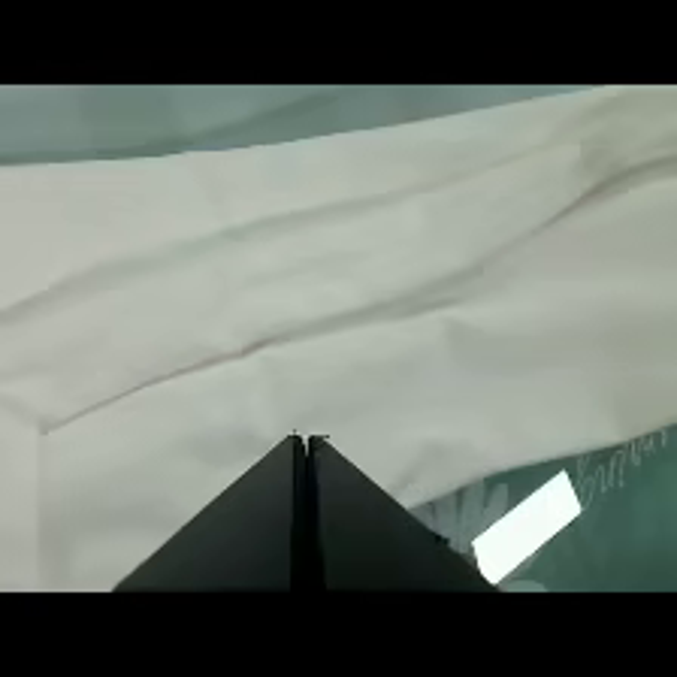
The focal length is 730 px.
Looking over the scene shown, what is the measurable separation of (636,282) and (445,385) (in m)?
0.153

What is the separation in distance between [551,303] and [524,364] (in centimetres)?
4.1

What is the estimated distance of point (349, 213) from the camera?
350 millimetres

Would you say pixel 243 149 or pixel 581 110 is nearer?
pixel 243 149

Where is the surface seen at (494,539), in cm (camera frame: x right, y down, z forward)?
(9.3, 9.9, 37.8)

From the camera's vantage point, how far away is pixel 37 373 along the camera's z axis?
27.4cm

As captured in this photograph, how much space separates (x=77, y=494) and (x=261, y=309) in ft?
0.358

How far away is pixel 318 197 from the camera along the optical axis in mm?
342

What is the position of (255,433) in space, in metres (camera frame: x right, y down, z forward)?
(-0.026, 0.036, 0.317)

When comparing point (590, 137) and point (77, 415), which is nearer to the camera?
point (77, 415)

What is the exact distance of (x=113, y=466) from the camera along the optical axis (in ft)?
0.935

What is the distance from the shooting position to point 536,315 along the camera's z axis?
40.6 cm

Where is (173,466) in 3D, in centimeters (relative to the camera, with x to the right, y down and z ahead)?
(-5.8, 4.8, 29.7)

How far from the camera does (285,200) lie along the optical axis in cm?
33.3

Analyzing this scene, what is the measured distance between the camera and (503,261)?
399 millimetres

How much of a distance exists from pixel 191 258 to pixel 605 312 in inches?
10.03

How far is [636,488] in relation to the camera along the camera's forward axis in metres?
0.436

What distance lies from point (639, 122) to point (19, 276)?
1.192 feet

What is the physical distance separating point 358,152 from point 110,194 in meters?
0.126

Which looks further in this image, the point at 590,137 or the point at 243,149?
the point at 590,137

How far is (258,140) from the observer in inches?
12.91
